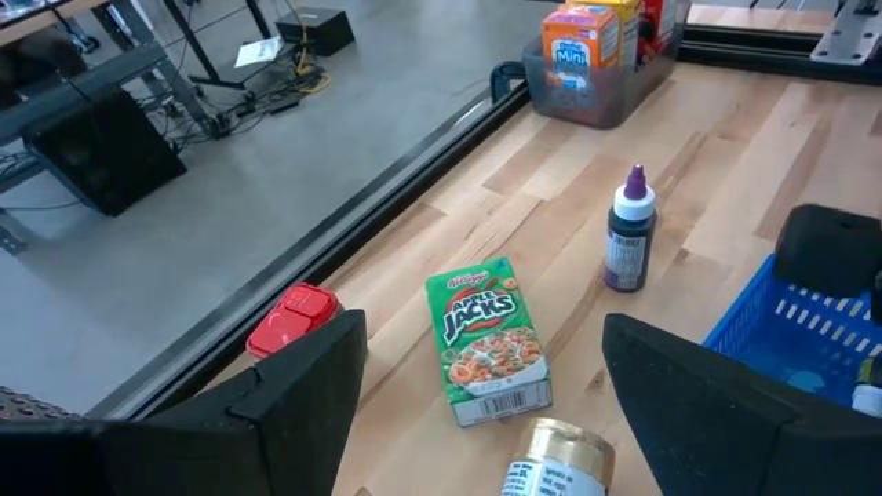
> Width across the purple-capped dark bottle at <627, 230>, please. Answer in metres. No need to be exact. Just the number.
0.03
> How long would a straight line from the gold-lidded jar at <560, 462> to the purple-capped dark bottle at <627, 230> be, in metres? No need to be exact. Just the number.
0.17
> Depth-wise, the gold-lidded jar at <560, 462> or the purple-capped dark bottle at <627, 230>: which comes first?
gold-lidded jar
